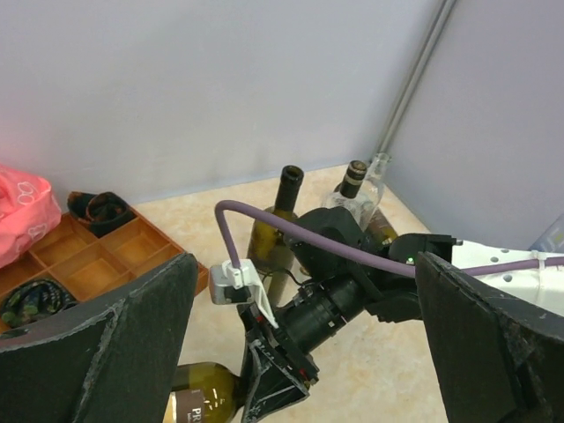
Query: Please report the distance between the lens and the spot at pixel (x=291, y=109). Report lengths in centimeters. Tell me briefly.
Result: The spot at pixel (x=291, y=109) is at a depth of 84.6 centimeters.
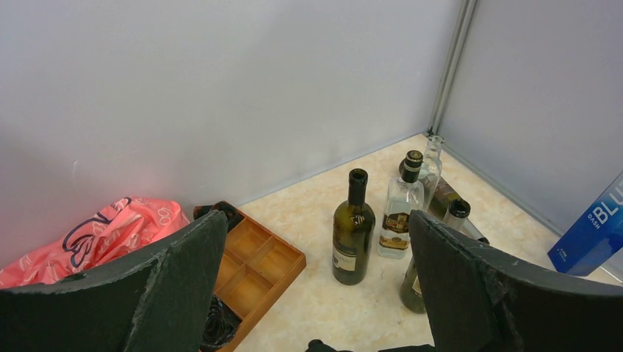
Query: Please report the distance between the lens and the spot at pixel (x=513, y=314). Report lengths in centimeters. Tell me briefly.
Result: The spot at pixel (x=513, y=314) is at a depth of 7.0 centimeters.
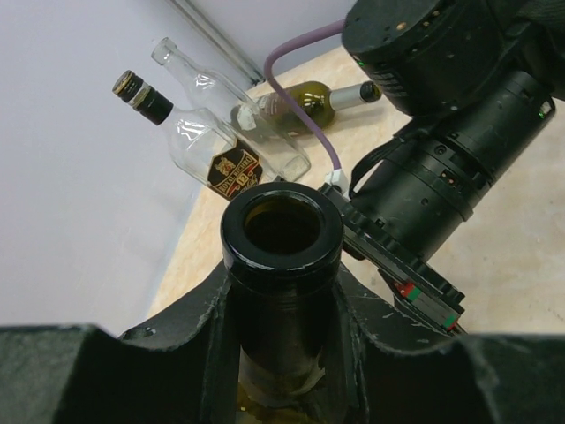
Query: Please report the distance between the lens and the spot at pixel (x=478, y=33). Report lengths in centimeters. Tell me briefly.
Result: The spot at pixel (x=478, y=33) is at a depth of 15.5 centimeters.
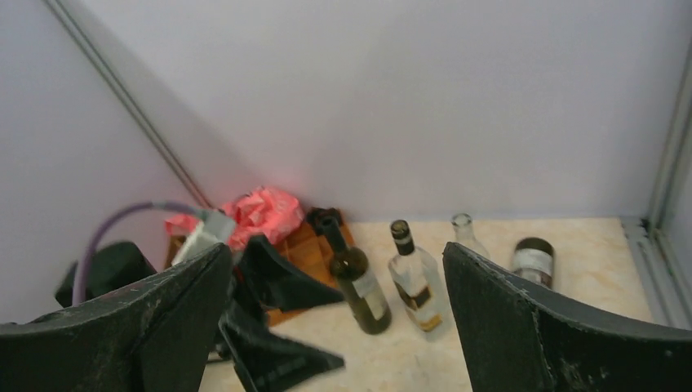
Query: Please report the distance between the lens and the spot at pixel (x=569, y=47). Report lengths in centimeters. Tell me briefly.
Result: The spot at pixel (x=569, y=47) is at a depth of 58.9 centimeters.
